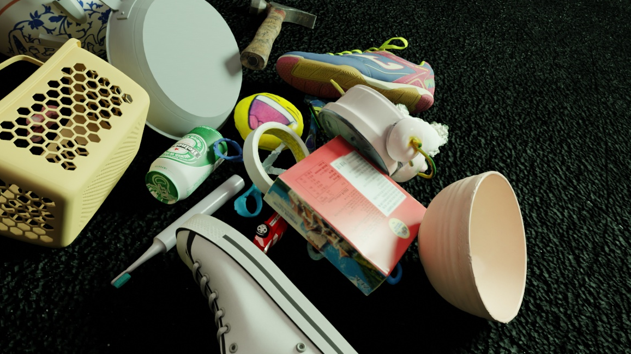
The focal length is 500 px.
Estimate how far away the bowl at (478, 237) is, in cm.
51.9
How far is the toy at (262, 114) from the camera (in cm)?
65.8
